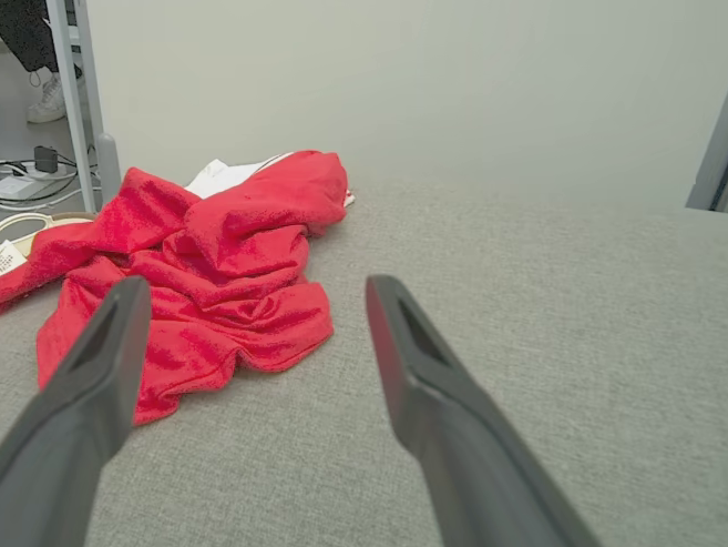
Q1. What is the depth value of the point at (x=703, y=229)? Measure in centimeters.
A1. 45.9

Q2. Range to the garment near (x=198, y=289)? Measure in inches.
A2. 11.1

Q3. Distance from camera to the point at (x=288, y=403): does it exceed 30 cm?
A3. no

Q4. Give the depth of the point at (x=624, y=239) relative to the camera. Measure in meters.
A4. 0.429

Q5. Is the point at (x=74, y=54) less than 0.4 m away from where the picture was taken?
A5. no

